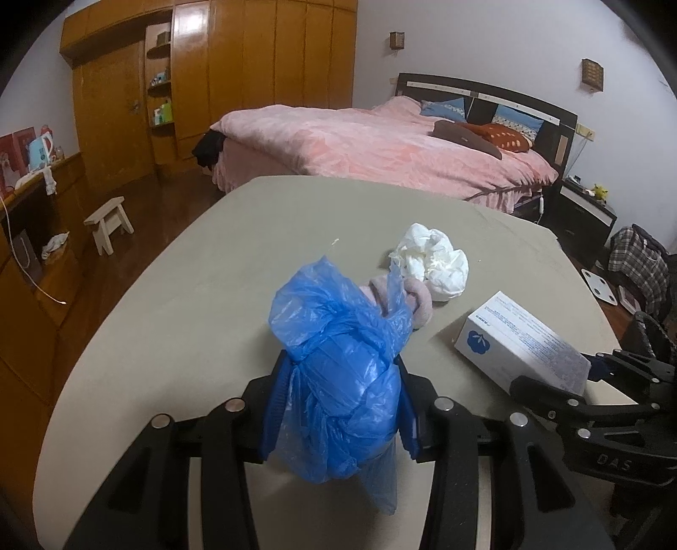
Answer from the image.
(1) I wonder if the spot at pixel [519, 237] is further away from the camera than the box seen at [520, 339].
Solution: yes
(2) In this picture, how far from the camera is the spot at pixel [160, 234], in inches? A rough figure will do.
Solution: approx. 50 inches
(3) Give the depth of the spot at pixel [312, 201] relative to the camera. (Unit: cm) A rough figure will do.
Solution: approx. 35 centimetres
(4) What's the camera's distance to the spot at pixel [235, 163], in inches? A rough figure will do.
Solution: approx. 43 inches
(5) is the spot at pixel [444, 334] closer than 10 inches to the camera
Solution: yes
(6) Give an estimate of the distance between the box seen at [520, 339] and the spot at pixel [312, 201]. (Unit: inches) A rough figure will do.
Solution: approx. 12 inches
